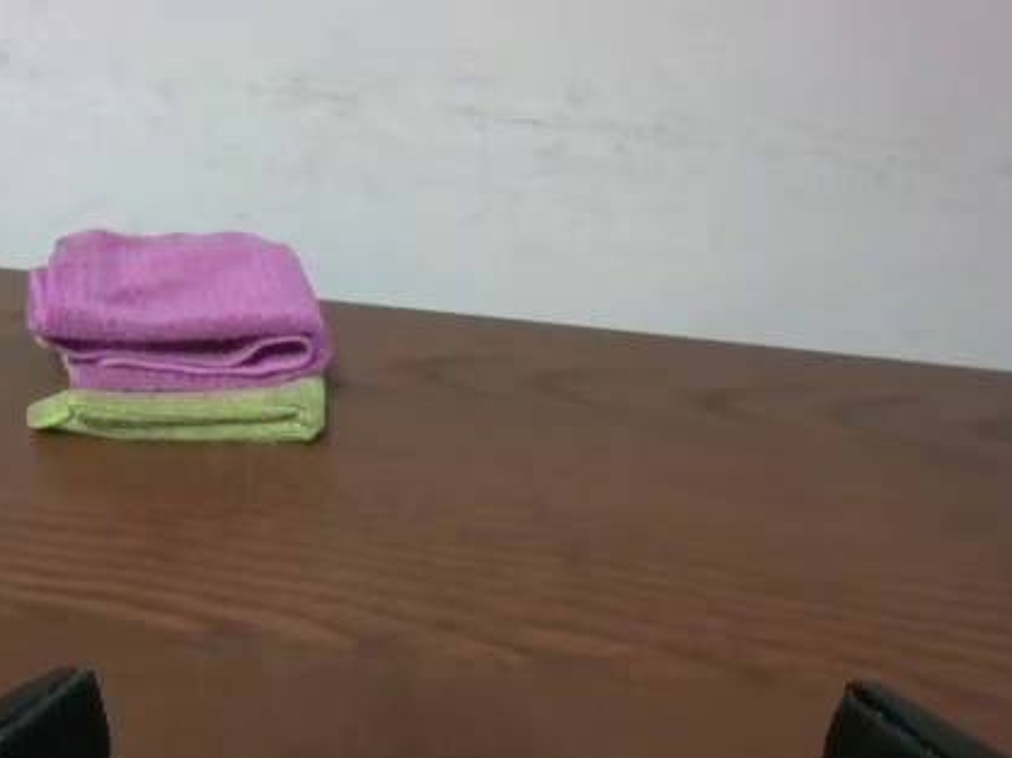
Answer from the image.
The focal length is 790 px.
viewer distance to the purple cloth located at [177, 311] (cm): 43.1
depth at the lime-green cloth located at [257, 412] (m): 0.438
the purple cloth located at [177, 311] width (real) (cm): 15.2
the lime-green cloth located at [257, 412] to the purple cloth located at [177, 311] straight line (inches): 2.8
